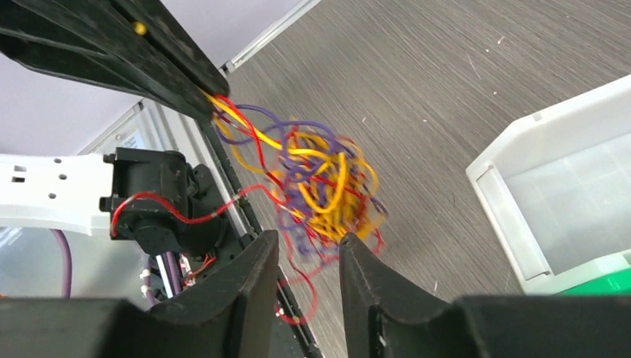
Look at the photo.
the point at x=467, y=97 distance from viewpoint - 39.3 cm
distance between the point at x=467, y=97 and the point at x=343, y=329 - 26.7 cm
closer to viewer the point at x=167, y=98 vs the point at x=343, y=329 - The point at x=167, y=98
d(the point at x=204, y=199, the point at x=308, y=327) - 21.4 cm
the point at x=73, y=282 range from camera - 52.0 cm
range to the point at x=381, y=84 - 44.6 cm
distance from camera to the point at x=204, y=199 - 47.7 cm
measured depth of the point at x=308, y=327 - 36.4 cm
